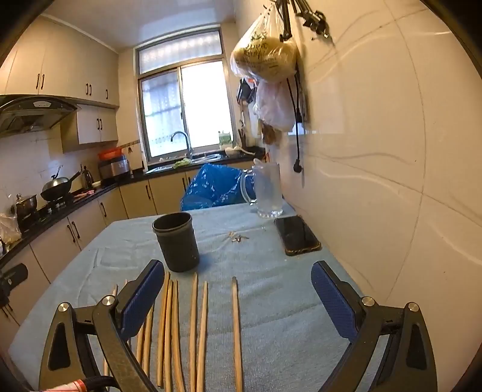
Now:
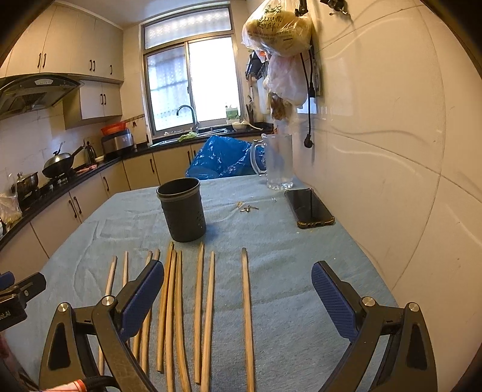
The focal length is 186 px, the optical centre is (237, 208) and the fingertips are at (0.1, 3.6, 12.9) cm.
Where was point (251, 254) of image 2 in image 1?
[241, 282]
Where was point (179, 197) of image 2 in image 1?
[173, 232]
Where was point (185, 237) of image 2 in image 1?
[180, 267]
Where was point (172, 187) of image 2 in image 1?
[166, 222]
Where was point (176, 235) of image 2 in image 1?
[171, 266]
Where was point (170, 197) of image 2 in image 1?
[165, 232]
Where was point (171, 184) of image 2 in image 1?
[165, 218]
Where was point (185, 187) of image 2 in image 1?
[178, 222]
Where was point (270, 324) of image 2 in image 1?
[257, 344]
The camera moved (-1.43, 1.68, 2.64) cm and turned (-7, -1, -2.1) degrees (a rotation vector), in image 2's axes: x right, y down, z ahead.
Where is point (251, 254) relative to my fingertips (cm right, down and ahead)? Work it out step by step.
Match in image 1: (241, 282)
Lens distortion: small
With the camera's turn undone = (241, 282) rotated by (7, 1, 2.1) degrees = (242, 257)
Parallax in x = 242 - 251 = -9 px, too small to triangulate
Depth ≈ 29.3 cm
Right of the camera ≈ 2.2 cm
Down from the camera ≈ 7.4 cm
From the fingertips = (right, down, depth) - fingertips = (2.2, 7.4, 29.3) - (0.1, 3.6, 12.9) = (2.1, 3.8, 16.4) cm
If I closed now, would that point be between the fingertips? no
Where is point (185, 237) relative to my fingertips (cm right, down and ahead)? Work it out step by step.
Match in image 1: (180, 267)
Lens distortion: small
With the camera's turn undone = (180, 267) rotated by (7, 1, 2.1) degrees = (184, 241)
Parallax in y = 241 - 237 = 4 px, too small to triangulate
Depth ≈ 33.2 cm
Right of the camera ≈ -9.7 cm
Down from the camera ≈ 5.3 cm
From the fingertips = (right, down, depth) - fingertips = (-9.7, 5.3, 33.2) - (0.1, 3.6, 12.9) = (-9.8, 1.7, 20.3) cm
If I closed now, would that point be between the fingertips? no
